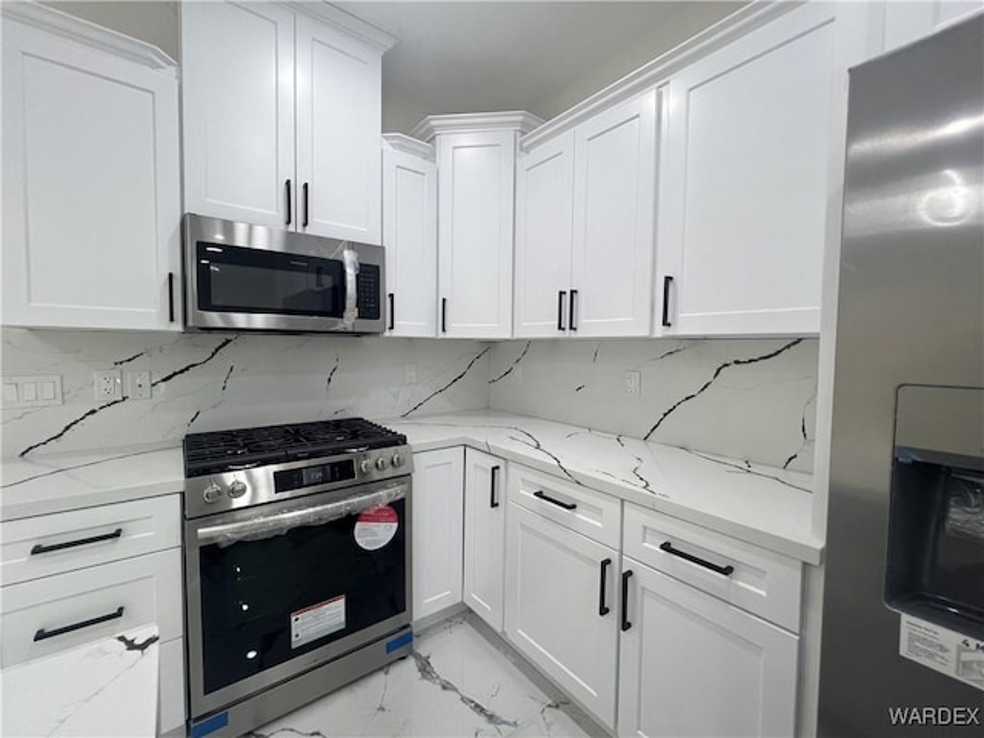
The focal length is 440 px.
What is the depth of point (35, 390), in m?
1.578
